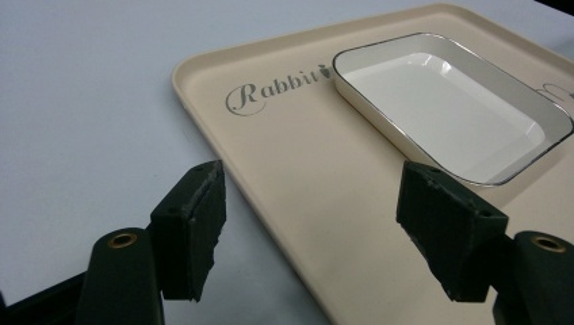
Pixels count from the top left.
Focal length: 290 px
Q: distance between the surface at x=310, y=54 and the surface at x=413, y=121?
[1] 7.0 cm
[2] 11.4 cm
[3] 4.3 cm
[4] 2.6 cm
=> [2]
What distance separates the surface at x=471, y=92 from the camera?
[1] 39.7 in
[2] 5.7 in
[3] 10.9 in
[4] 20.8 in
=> [3]
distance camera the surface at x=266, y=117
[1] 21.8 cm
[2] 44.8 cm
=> [1]
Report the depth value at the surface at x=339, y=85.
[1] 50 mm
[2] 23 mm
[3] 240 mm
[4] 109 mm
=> [3]
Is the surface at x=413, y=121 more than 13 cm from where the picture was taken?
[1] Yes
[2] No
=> [1]
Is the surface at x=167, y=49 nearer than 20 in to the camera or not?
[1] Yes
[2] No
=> [1]
